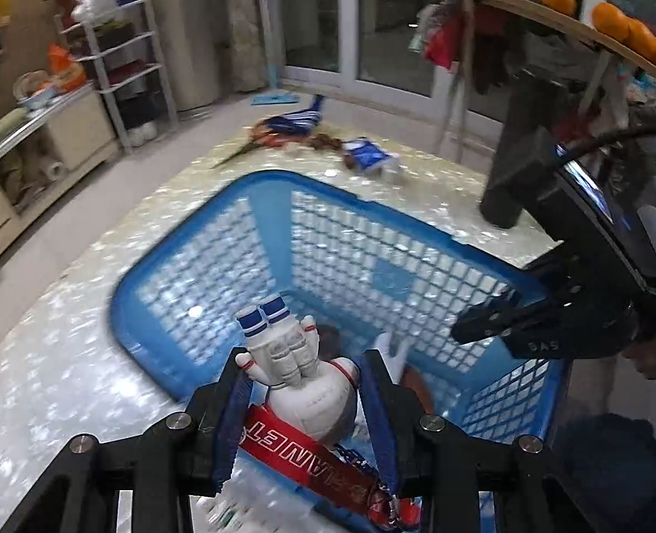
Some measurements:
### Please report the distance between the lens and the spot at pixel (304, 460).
approximately 99 mm

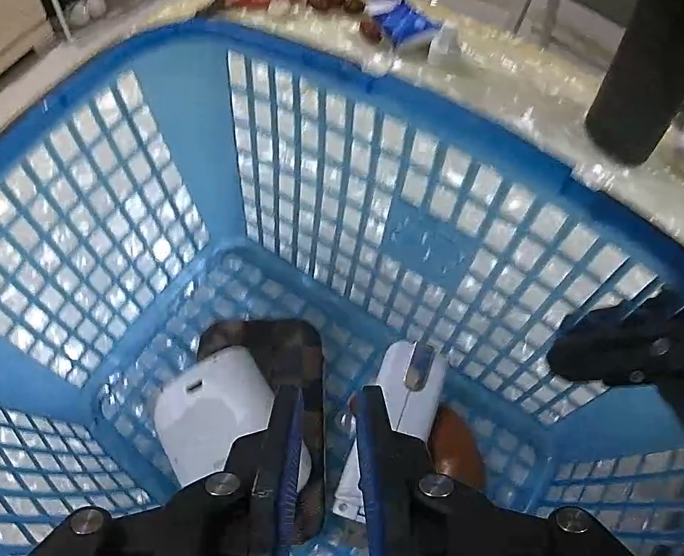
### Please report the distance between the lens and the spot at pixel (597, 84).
approximately 360 mm

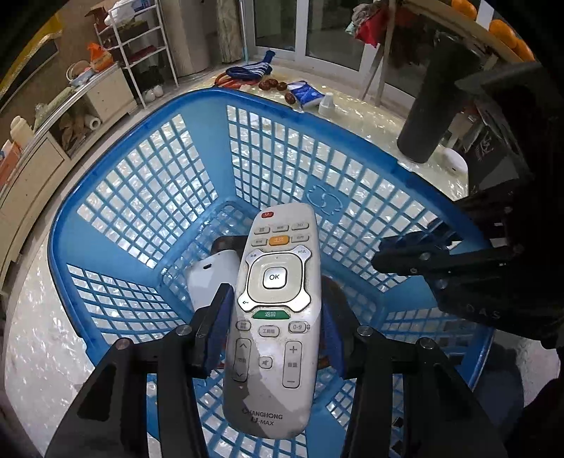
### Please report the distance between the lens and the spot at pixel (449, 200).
approximately 97 mm

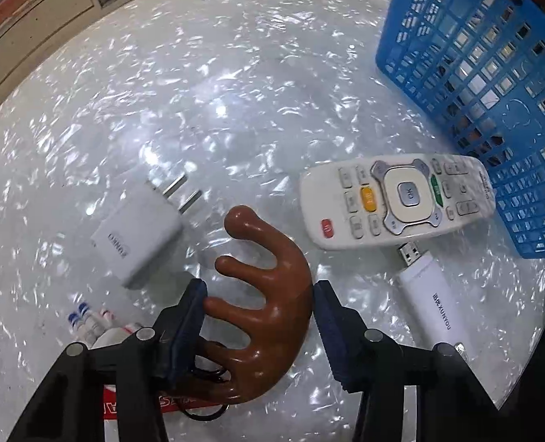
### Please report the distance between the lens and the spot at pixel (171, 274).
approximately 136 mm

